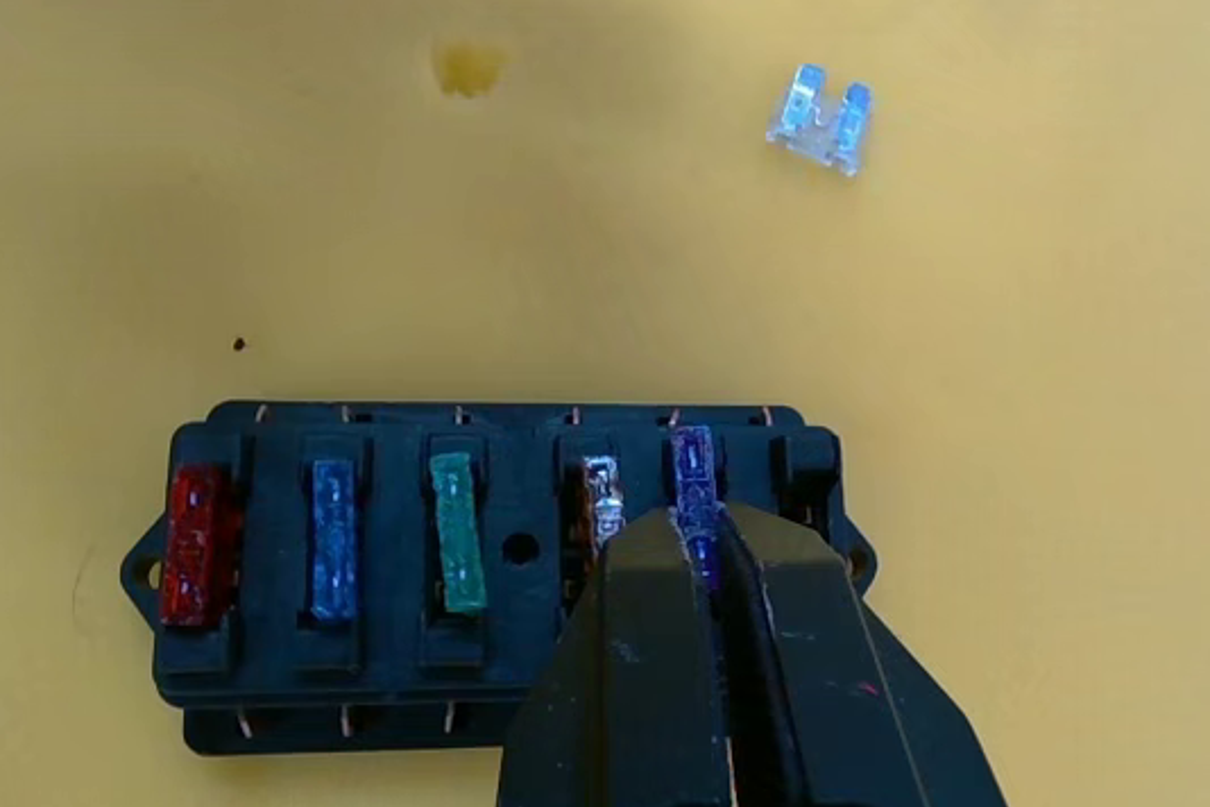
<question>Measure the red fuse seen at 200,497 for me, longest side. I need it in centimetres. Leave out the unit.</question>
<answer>1.9</answer>
